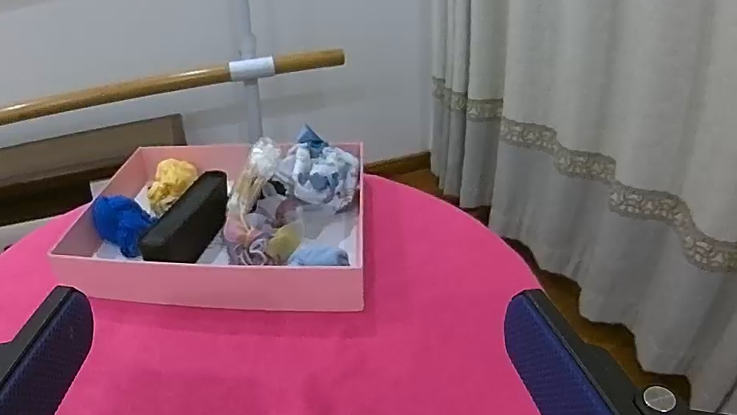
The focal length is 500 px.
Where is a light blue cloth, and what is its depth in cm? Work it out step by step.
Position in the image: (311, 255)
Opposite edges: (292, 255), (347, 255)
Size in the image = 347 - 292 = 55 px
Actual size ≈ 4.3 cm
Distance from the camera = focal length × actual size / size in the image = 500 × 4.3 / 55 = 39.1 cm
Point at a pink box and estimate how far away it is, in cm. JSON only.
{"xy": [236, 287], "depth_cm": 38.1}
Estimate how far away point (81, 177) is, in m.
1.330
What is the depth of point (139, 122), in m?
1.602
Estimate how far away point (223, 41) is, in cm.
162.7
